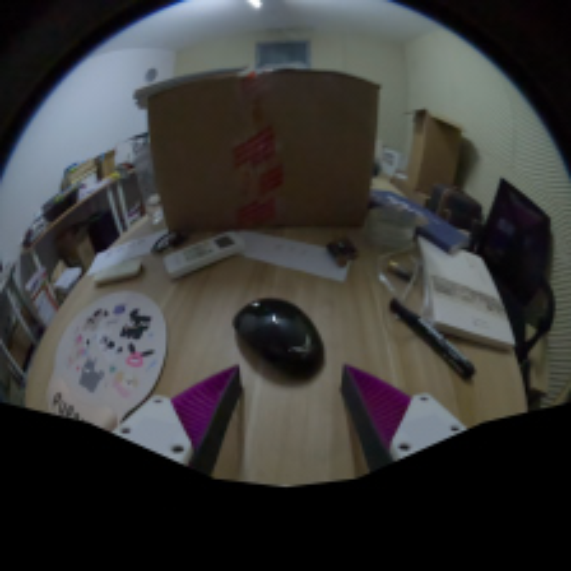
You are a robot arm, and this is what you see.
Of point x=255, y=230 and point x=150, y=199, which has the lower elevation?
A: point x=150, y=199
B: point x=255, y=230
B
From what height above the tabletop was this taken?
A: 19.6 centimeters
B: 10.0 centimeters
A
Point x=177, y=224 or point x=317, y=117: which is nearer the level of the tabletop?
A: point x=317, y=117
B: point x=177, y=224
B
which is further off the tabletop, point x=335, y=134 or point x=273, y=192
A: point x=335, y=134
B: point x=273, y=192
A
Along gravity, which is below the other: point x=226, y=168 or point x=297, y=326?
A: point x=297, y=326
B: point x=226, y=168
A
